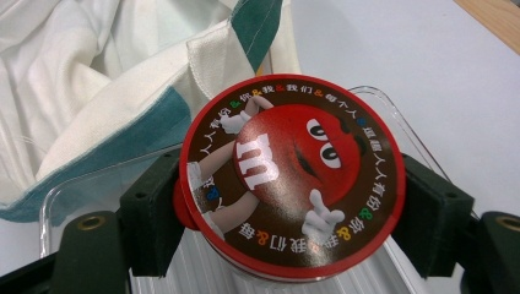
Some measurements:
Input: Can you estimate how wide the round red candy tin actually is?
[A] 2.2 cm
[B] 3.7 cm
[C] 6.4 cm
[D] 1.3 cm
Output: [C]
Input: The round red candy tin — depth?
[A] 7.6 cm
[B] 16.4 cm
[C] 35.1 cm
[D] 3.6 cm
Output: [A]
